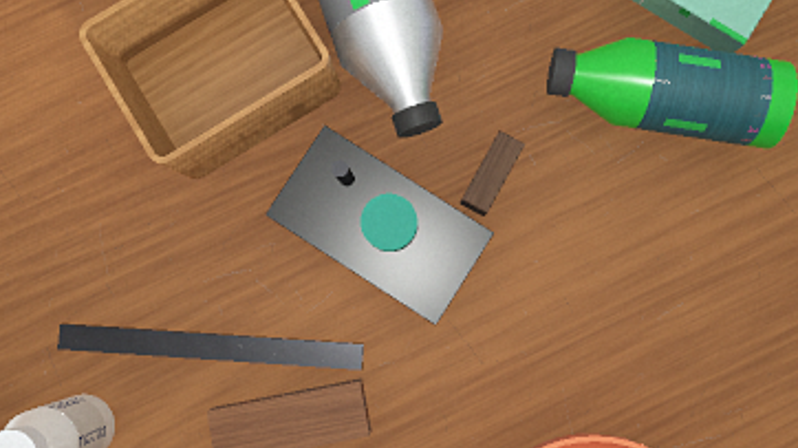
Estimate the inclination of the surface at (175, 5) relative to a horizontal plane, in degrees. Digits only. 90
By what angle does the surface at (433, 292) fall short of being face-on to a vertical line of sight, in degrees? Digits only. 0
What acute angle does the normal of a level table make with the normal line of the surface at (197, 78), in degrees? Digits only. 0
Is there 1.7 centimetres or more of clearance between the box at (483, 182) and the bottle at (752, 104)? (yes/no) Yes
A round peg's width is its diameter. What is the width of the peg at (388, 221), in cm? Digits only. 3.5
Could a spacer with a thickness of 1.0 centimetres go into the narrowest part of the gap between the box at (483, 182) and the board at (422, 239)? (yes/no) No
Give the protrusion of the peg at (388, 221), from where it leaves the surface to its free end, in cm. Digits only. 2.5
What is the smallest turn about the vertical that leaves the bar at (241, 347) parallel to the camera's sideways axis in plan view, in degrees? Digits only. 4
